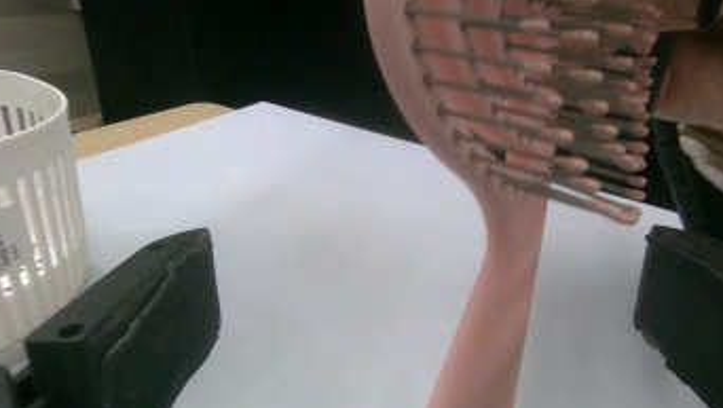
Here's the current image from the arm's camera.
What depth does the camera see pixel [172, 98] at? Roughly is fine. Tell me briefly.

Roughly 131 centimeters.

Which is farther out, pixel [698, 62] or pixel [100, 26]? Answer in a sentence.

It would be pixel [100, 26].

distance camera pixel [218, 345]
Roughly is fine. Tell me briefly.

Roughly 23 centimeters.

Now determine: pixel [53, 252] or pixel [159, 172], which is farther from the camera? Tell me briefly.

pixel [159, 172]

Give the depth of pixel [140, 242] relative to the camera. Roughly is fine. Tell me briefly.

About 30 centimeters.

